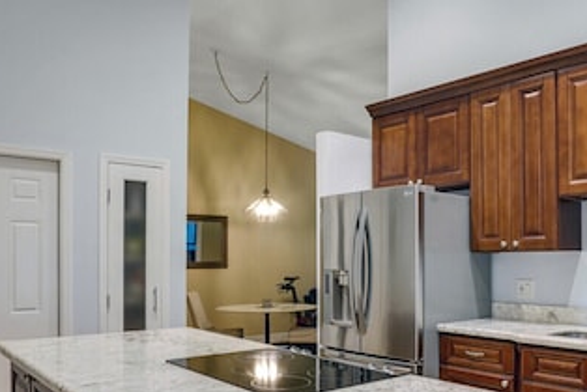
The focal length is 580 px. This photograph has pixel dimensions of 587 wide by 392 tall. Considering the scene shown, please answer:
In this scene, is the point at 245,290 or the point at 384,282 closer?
the point at 384,282

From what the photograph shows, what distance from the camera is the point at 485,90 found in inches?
137

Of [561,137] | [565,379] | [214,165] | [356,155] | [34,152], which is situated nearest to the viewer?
[565,379]

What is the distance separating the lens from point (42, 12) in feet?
13.5

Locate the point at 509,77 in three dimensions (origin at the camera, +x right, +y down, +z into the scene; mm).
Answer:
(1261, -684, 3333)

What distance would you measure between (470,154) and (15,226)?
298cm

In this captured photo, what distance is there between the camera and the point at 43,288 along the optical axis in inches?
159

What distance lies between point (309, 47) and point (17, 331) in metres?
3.85

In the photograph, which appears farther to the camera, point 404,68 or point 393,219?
point 404,68

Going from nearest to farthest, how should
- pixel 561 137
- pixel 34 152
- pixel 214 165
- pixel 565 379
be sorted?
pixel 565 379, pixel 561 137, pixel 34 152, pixel 214 165

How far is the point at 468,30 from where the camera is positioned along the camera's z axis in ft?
13.3

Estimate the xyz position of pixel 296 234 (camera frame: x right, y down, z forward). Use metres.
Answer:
(0.07, 0.64, 9.33)

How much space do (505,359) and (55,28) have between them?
140 inches

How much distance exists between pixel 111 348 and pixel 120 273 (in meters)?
1.72

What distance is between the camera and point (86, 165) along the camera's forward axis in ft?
13.8

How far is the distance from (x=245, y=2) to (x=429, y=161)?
2.50m

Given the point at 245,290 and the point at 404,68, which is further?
the point at 245,290

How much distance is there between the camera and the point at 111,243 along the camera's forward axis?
4246 millimetres

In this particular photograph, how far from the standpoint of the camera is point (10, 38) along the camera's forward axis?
13.1ft

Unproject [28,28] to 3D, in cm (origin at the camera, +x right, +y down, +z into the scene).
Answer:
(-169, -107, 407)

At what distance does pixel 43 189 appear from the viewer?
4.11m

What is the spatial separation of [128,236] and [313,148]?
17.7 ft

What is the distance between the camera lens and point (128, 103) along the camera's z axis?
4.38 m
